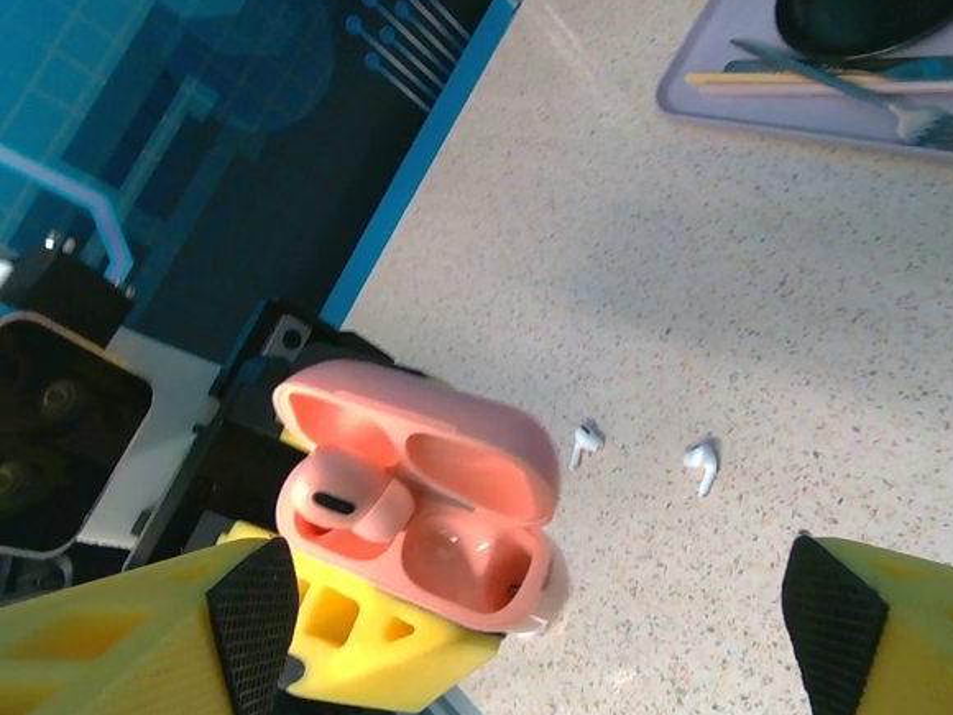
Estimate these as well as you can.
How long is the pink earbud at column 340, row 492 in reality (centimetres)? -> 2.2 cm
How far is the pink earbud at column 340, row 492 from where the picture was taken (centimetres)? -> 11.7 cm
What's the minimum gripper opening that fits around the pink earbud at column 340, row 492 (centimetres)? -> 1.3 cm
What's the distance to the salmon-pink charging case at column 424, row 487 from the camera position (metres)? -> 0.122 m
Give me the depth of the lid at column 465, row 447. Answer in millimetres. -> 110 mm
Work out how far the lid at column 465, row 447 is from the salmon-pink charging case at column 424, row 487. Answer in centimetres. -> 1.8 cm
